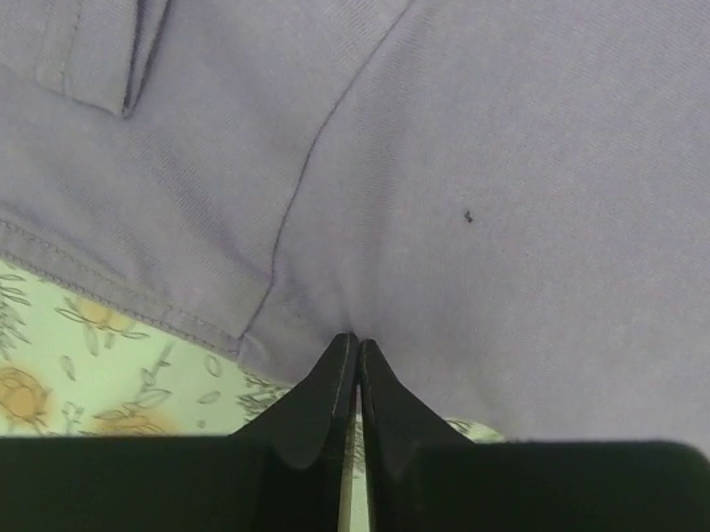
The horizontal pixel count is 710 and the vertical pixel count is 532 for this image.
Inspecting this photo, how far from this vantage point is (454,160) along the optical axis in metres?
0.13

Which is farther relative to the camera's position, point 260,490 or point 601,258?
point 601,258

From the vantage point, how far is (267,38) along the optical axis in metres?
0.12

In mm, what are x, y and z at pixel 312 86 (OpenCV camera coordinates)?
(-10, -42, 123)

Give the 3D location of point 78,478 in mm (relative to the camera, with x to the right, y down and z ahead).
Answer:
(-17, 13, 32)

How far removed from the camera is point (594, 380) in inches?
5.93

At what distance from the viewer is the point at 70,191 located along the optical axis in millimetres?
135

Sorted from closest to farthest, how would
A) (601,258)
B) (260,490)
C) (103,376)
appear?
(260,490), (601,258), (103,376)

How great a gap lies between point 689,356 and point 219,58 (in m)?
0.15

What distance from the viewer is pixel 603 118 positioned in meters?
0.12

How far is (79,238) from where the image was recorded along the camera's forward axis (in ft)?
0.46

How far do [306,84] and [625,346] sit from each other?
0.11 m

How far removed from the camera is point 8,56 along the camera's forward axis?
12.2 centimetres

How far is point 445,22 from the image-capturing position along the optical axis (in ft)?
0.39

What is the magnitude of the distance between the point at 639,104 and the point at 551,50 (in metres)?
0.03

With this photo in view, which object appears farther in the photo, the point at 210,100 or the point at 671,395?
the point at 671,395

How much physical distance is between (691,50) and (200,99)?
0.372 feet

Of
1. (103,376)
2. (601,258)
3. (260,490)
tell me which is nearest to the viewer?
(260,490)

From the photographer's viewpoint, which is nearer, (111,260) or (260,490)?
(260,490)

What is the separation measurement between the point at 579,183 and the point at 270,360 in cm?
9.7

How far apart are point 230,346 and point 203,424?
0.03 metres

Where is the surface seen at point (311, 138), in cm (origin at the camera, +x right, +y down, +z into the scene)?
(-1.1, -3.1, 12.9)

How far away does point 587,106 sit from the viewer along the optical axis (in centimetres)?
12.3
